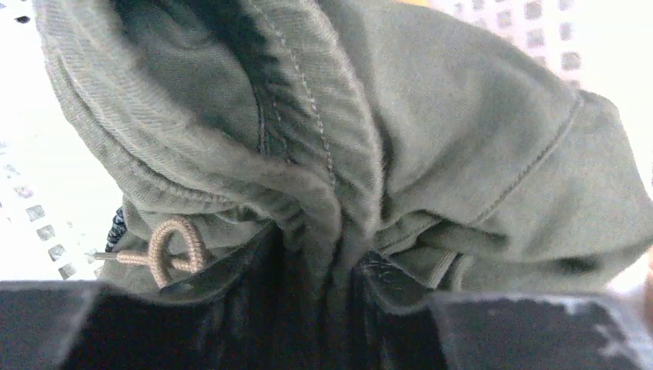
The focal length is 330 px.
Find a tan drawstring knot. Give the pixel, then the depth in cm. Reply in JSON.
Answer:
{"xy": [173, 250], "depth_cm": 14.4}

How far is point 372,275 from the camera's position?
8.5 cm

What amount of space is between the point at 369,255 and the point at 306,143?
1.63 inches

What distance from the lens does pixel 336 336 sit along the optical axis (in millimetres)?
119

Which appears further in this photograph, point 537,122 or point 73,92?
point 537,122

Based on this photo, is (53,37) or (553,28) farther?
(553,28)

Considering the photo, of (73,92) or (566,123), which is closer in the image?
(73,92)

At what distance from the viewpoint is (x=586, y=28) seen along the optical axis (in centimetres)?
20.2

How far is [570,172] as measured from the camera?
0.135 metres

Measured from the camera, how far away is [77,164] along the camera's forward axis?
0.205 meters

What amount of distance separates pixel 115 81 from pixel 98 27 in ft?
0.047

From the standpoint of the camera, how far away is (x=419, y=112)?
0.419ft

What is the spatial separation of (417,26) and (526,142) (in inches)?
2.49

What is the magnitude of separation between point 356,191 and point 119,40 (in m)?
0.082

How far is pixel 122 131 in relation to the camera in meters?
0.108

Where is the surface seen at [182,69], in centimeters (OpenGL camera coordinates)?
(-4.6, 3.7, -10.6)

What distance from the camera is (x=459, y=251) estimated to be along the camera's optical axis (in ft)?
0.499

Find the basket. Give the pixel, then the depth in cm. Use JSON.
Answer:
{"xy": [539, 23], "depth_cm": 19.9}

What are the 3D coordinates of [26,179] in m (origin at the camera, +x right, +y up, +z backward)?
(-0.189, 0.005, -0.208)

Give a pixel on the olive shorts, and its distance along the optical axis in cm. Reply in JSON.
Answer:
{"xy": [431, 139], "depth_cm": 13.0}
